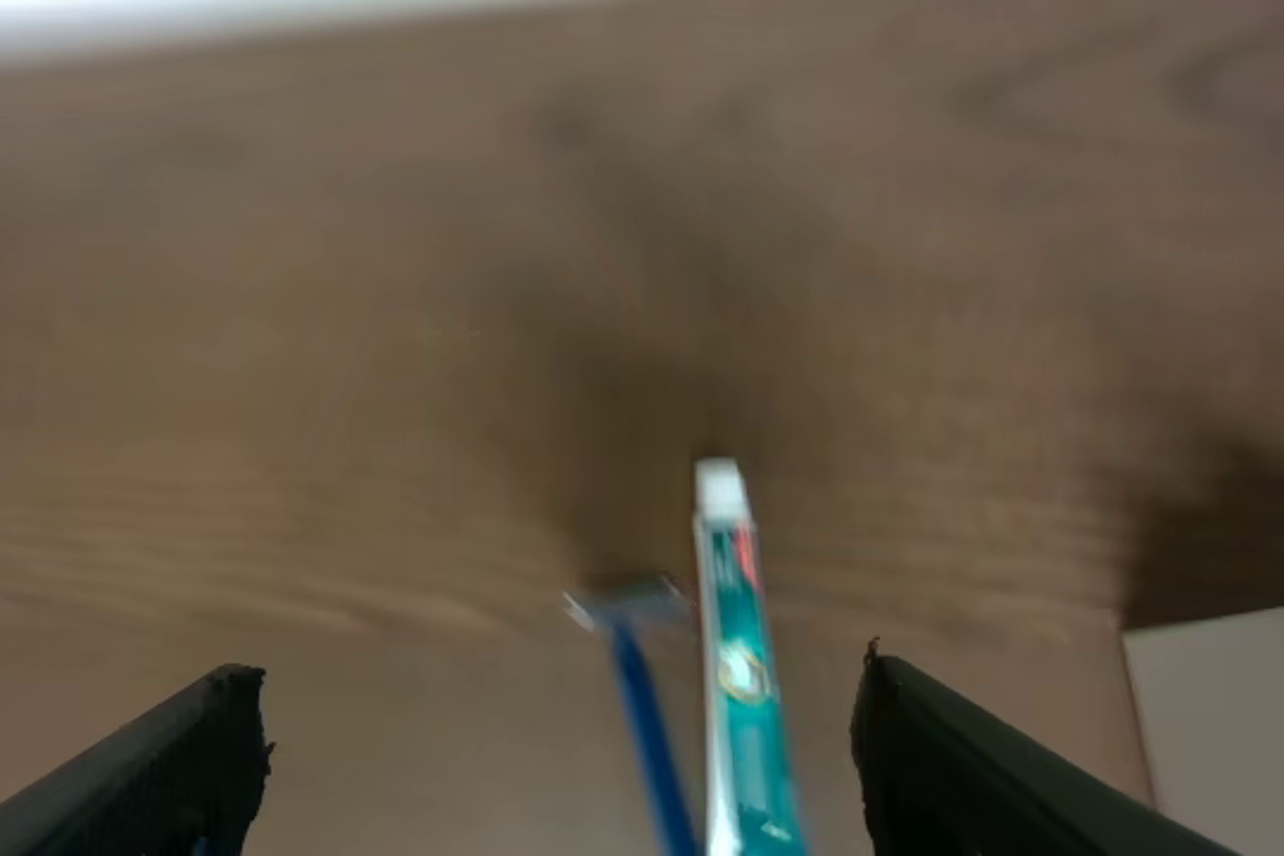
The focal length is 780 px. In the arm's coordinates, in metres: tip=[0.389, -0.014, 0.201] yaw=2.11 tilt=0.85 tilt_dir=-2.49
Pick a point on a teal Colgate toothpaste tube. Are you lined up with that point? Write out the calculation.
Teal Colgate toothpaste tube: at (752, 785)
Spot straight below the gripper: (606, 731)
Error right in the image ≈ 0.050 m
Error up in the image ≈ -0.018 m
Image right, in the arm's axes = (cos(yaw), sin(yaw)) = (cos(2.11), sin(2.11)) = (-0.513, 0.858)
Image up, in the arm's axes = (-sin(yaw), cos(yaw)) = (-0.858, -0.513)
Move = error right × image right + error up × image up = 0.050 × (-0.513, 0.858) + (-0.018) × (-0.858, -0.513) = (-0.010, 0.052) m
Target = tip + move = (0.389, -0.014) + (-0.010, 0.052) = (0.379, 0.038) m
Distance to move = √((-0.010)² + 0.052²) = 0.053 m
Lined up (within 0.02 m)? 0.053 ≥ 0.02, so no
